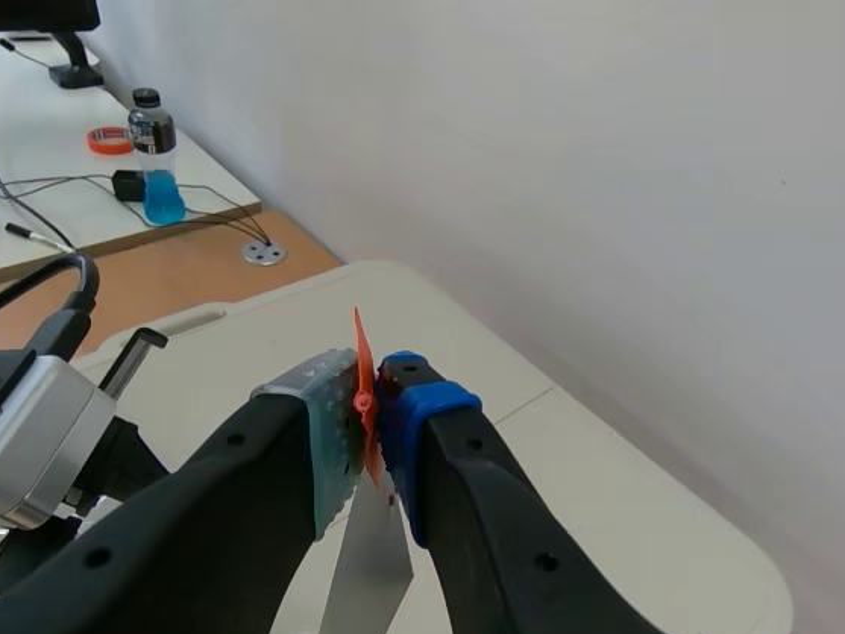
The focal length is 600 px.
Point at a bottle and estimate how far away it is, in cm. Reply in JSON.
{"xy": [150, 122], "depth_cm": 92.7}
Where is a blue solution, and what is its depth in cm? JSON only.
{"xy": [164, 204], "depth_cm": 103.8}
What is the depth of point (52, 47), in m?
1.515
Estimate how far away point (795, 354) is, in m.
0.548
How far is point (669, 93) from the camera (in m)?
0.541
